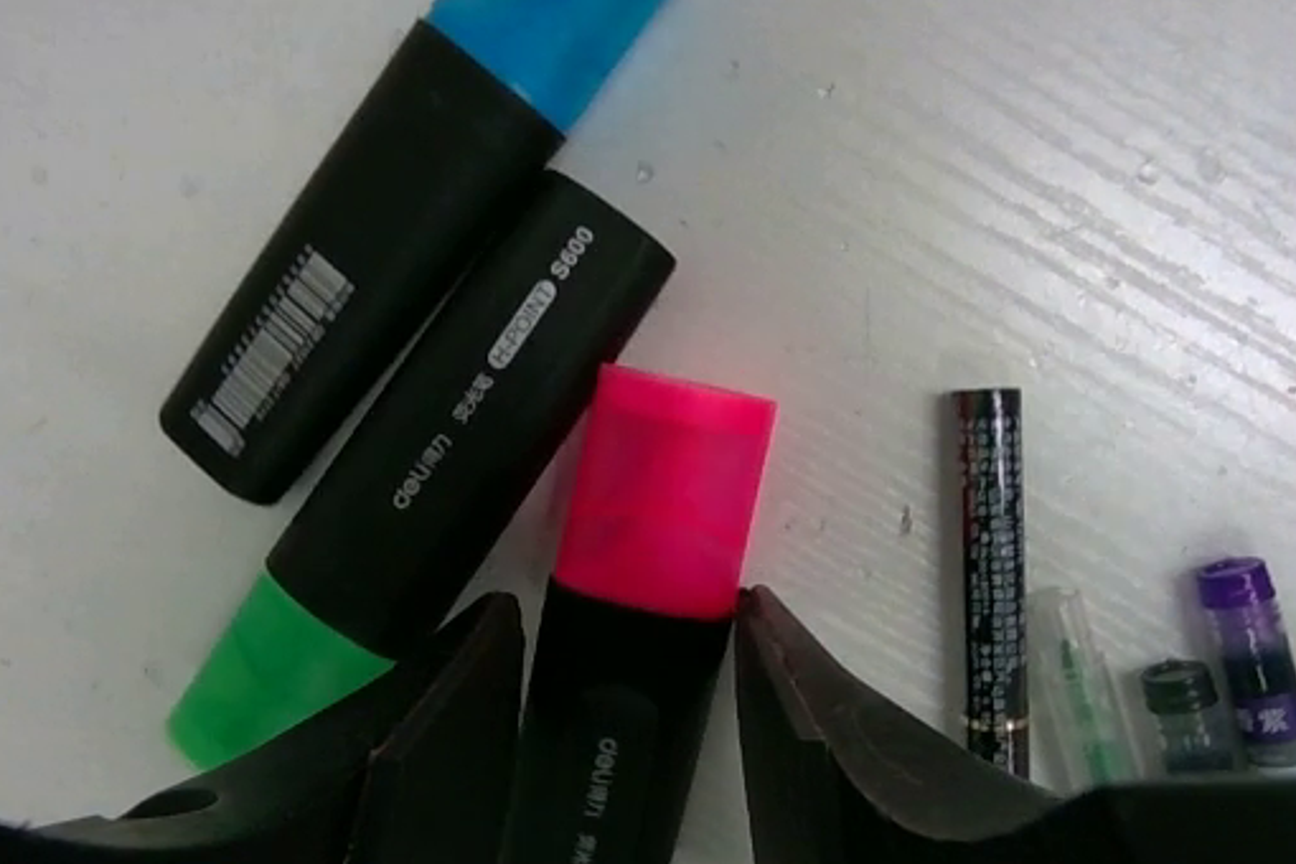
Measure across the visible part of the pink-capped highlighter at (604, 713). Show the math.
Physical size ≈ 2.5 cm
Edge pixels: (530, 696), (701, 736)
Apparent size = √((701 − 530)² + (736 − 696)²) = 176 px
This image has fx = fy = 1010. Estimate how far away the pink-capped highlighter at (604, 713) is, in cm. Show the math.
Distance = focal length × physical size / apparent size = 1010 × 2.5 / 176 = 14.3 cm
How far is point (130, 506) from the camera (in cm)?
16.5
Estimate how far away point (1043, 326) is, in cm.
14.6
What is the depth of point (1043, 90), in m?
0.14
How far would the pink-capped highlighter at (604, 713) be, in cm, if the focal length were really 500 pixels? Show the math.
Distance = focal length × physical size / apparent size = 500 × 2.5 / 176 = 7.1 cm
